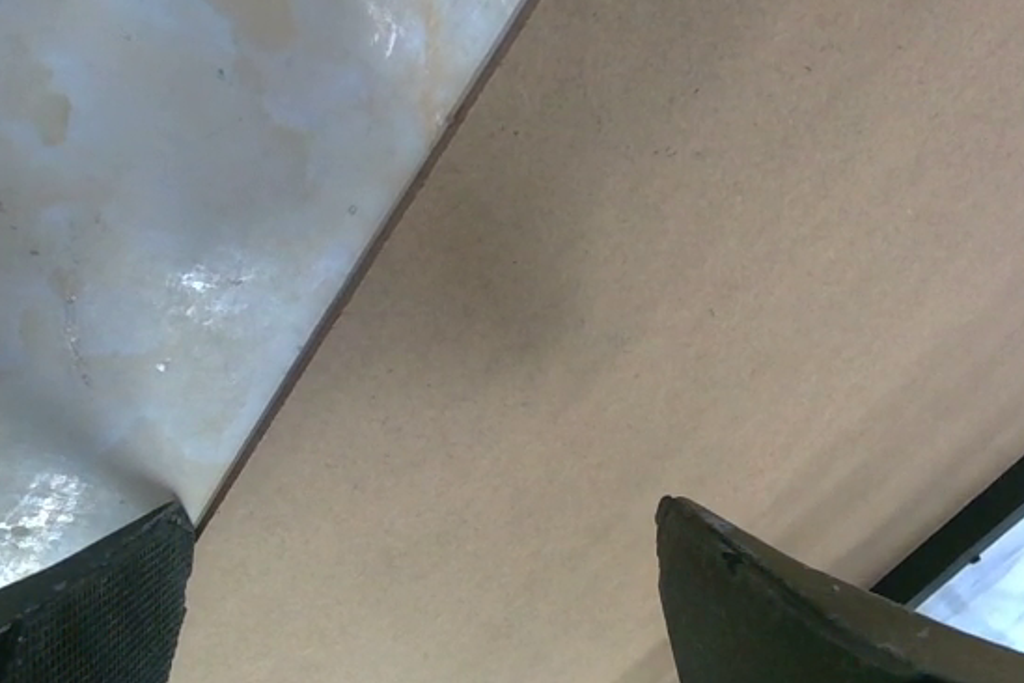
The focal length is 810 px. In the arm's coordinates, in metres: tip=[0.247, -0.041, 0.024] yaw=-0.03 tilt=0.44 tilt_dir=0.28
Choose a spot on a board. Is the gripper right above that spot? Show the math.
Board: pixel (735, 247)
Where the gripper would land: (388, 465)
Gap right in the picture ≈ 0.073 m
Gap up in the picture ≈ 0.032 m
Picture right, in the arm's axes = (cos(yaw), sin(yaw)) = (cos(-0.03), sin(-0.03)) = (1.000, -0.030)
Picture up, in the arm's axes = (-sin(yaw), cos(yaw)) = (0.030, 1.000)
Move = gap right × picture right + gap up × picture up = 0.073 × (1.000, -0.030) + 0.032 × (0.030, 1.000) = (0.074, 0.030) m
New position = tip + move = (0.247, -0.041) + (0.074, 0.030) = (0.321, -0.011) m
Distance to move = √(0.074² + 0.030²) = 0.080 m
Lined up (within 0.02 m)? 0.080 ≥ 0.02, so no
